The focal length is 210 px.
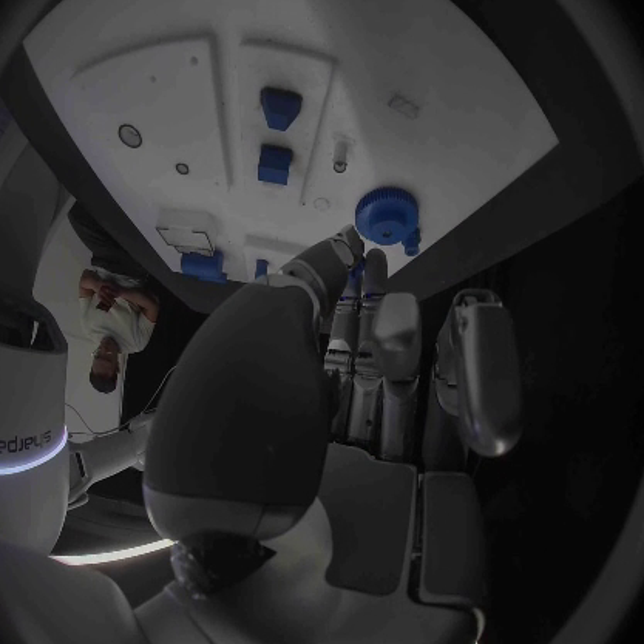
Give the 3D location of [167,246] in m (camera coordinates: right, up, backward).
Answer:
(-0.230, 0.091, -0.250)

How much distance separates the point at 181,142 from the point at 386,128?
146 mm

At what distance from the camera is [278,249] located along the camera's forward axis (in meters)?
0.24

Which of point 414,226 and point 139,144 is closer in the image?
point 139,144

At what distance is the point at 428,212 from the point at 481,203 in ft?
0.17

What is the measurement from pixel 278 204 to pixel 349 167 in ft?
0.24

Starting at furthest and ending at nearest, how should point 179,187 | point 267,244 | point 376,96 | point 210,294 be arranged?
point 210,294
point 267,244
point 179,187
point 376,96

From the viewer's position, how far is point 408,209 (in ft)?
0.53

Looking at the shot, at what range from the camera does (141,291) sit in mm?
986

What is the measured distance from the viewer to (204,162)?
0.13m

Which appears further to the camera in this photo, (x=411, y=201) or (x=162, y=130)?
(x=411, y=201)

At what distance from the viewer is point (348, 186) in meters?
0.16

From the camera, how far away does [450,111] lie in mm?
91

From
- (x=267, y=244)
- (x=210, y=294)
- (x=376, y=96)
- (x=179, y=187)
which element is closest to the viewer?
(x=376, y=96)

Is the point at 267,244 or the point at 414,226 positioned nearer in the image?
the point at 414,226

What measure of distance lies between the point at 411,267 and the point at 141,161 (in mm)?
320

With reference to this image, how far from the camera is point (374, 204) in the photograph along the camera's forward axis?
0.16 metres

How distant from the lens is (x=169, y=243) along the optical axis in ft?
0.68

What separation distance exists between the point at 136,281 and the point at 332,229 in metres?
1.36

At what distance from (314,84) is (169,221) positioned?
0.19 metres

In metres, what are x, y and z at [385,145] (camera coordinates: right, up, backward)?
(0.046, 0.098, -0.123)

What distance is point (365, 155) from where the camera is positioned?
13.3 cm

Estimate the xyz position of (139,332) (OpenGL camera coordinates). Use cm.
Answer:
(-120.5, -6.3, -105.5)
